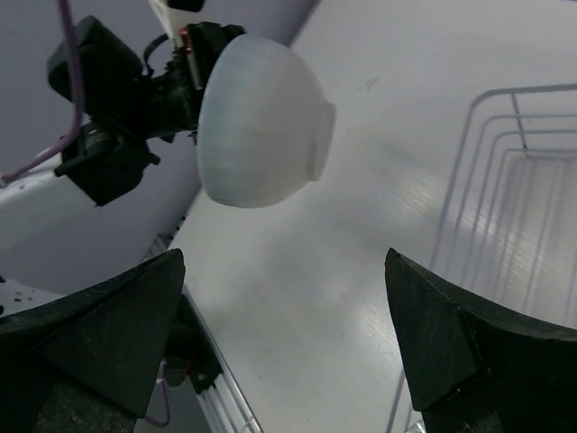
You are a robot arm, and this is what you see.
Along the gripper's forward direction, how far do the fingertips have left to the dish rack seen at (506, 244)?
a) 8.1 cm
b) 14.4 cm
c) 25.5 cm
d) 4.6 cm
b
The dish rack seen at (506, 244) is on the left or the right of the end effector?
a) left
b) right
b
